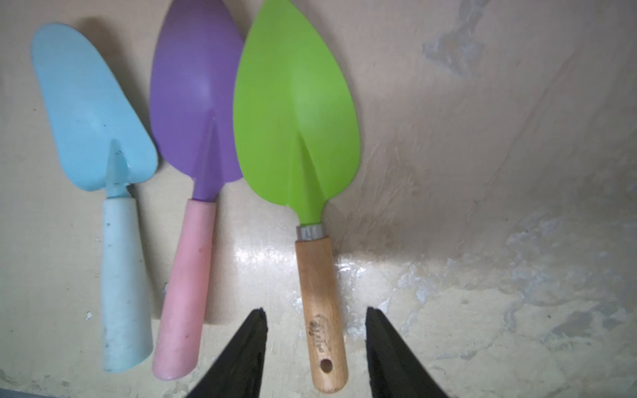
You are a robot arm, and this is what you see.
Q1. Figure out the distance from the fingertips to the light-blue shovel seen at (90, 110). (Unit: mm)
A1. The light-blue shovel seen at (90, 110) is 190 mm away.

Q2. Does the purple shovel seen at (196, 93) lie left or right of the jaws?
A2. Left, judging by the image.

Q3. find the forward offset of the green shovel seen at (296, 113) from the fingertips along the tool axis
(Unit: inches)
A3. Roughly 3.1 in ahead of the tips.

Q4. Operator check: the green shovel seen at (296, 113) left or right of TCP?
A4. The green shovel seen at (296, 113)? left.

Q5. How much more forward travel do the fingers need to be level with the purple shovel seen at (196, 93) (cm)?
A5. Around 8.7 cm to go.

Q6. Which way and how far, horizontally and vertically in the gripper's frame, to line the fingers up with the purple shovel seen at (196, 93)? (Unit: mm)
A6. The in-plane displacement from the gripper axis to the purple shovel seen at (196, 93) amounts to 74 mm to the left and 79 mm up.

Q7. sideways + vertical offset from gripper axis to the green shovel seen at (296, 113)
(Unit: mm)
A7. The alignment correction needed for the green shovel seen at (296, 113) in the tool frame is 12 mm to the left and 70 mm up.

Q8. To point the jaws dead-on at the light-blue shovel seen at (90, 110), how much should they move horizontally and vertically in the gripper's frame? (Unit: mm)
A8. The sideways and vertical offset from the gripper's axis to the light-blue shovel seen at (90, 110) is 150 mm to the left and 70 mm up.

